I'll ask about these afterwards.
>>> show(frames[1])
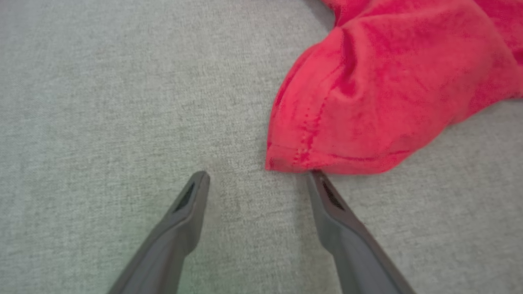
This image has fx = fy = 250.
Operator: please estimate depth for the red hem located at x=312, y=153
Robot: 95 millimeters
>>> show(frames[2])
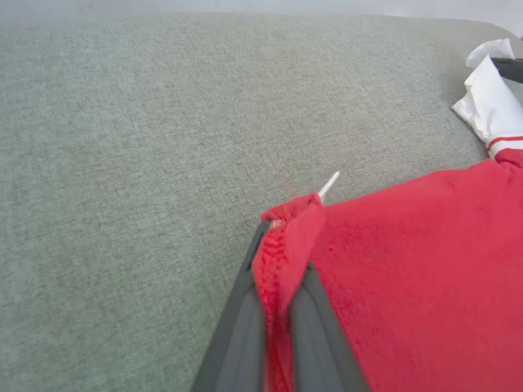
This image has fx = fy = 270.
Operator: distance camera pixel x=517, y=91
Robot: 220 millimeters
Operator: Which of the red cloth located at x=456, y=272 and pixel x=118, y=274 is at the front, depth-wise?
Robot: Pixel x=118, y=274
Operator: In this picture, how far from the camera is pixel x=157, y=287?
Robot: 114 millimeters
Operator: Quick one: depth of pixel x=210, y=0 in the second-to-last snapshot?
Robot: 167 millimeters
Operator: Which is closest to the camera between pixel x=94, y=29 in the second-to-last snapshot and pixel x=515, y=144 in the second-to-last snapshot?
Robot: Pixel x=515, y=144 in the second-to-last snapshot
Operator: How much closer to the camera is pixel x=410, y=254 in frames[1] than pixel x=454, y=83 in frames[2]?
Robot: 136 millimeters
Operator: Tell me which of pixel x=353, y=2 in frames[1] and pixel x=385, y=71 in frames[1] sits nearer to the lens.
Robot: Pixel x=385, y=71 in frames[1]
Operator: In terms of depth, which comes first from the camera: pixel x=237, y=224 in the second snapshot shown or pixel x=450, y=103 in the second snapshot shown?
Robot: Pixel x=237, y=224 in the second snapshot shown
